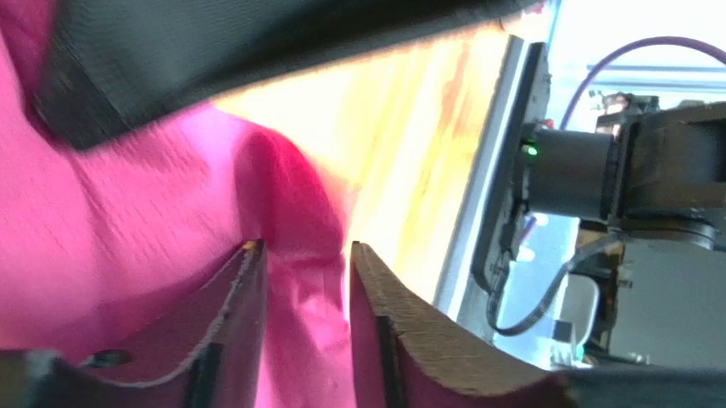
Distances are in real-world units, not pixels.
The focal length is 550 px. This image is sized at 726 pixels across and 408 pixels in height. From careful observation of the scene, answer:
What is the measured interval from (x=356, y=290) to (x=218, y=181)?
4.2 cm

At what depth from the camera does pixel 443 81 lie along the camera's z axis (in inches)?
10.92

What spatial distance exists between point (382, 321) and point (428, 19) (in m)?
0.049

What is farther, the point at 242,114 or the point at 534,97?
the point at 534,97

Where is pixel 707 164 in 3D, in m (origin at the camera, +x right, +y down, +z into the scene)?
(0.197, -0.023, 0.335)

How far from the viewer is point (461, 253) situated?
1.124 feet

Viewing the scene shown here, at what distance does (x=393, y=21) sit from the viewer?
0.079 metres

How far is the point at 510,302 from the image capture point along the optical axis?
0.464m

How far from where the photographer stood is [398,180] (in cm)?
24.4

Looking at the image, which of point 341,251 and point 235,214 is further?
point 341,251

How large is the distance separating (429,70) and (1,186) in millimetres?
205

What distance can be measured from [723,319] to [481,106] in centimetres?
438.4

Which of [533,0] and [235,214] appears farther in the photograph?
[235,214]

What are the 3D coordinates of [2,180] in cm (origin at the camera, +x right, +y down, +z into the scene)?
(-5.8, -0.4, 8.3)

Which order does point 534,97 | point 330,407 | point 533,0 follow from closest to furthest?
point 533,0 → point 330,407 → point 534,97

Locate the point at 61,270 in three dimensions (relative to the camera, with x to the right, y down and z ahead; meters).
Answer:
(-0.055, 0.012, 0.096)

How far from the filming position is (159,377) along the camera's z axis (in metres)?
0.063

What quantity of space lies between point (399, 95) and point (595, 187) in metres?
0.206

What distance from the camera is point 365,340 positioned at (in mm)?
114

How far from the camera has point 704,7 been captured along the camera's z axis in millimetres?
606

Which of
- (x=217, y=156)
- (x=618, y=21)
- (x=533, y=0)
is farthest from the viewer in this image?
(x=618, y=21)

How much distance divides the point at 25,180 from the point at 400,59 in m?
0.167

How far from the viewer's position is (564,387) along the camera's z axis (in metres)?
0.036
